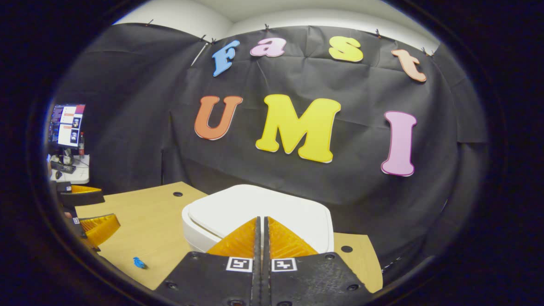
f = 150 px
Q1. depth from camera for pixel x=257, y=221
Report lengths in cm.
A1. 13.4 cm.

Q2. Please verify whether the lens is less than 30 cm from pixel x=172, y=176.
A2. No.

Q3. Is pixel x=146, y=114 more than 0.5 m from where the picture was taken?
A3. Yes.

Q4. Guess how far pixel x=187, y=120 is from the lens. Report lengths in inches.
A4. 31.2 in.

